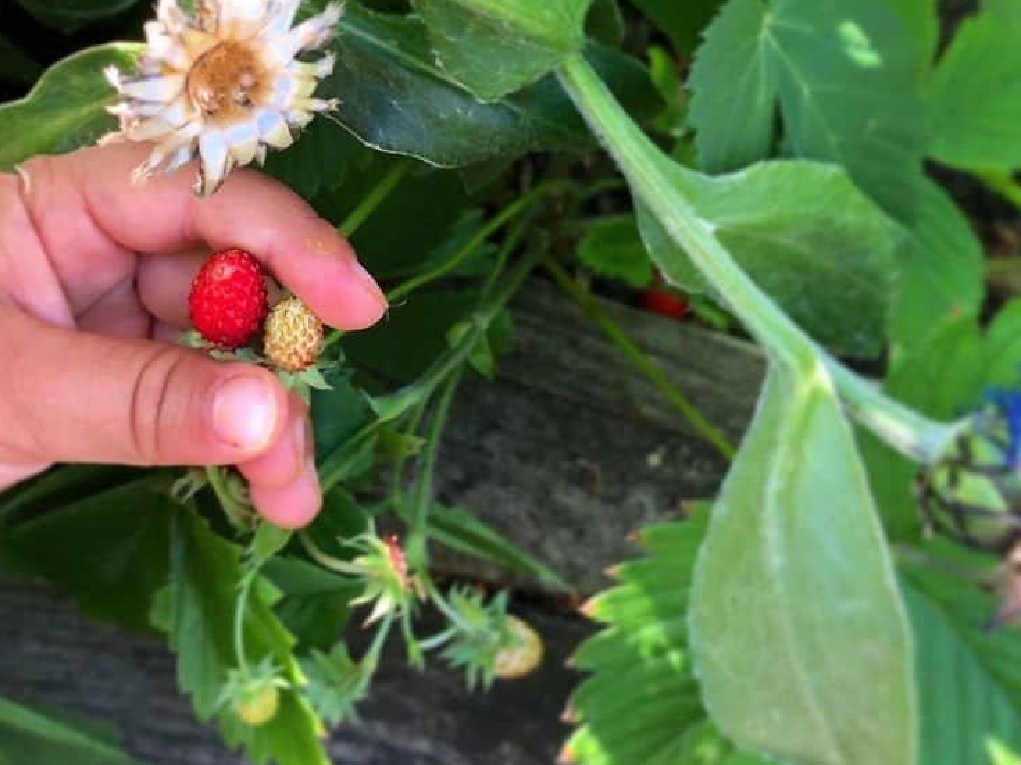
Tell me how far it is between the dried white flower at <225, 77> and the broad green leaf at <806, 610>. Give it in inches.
4.4 inches.
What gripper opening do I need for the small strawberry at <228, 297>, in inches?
0.4 inches.
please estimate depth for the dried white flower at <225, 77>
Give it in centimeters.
34.0 centimeters.
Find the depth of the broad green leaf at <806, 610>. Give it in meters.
0.350 meters.
